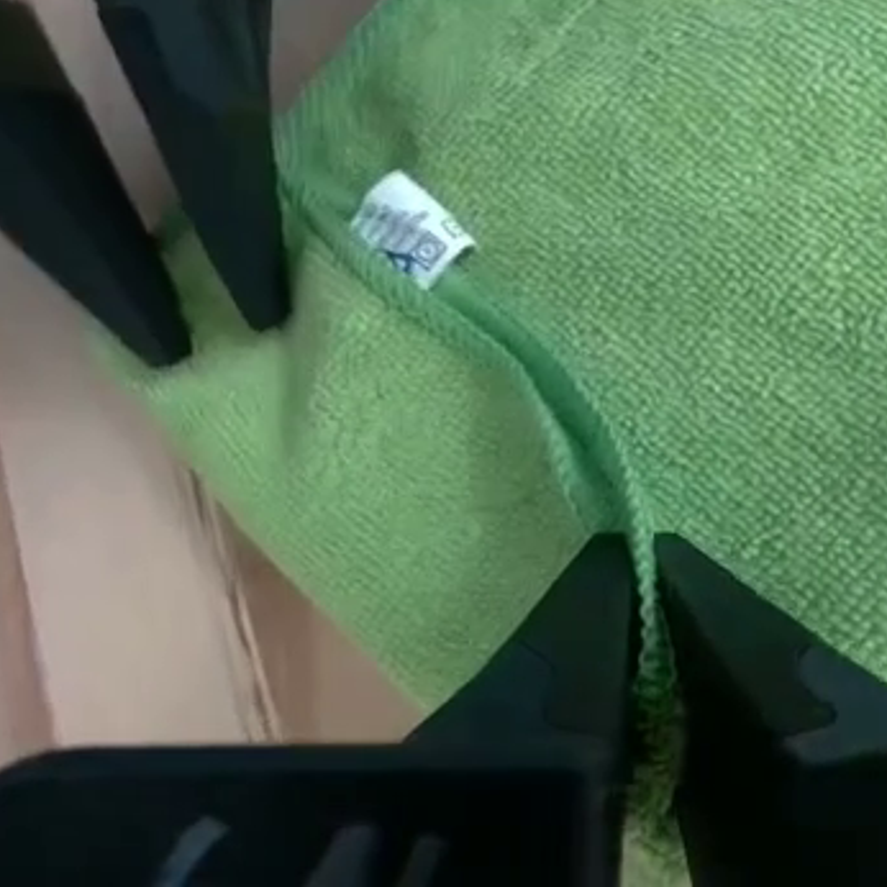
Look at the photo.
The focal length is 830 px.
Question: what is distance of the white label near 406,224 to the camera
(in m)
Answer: 0.145 m

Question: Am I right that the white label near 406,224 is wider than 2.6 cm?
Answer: No

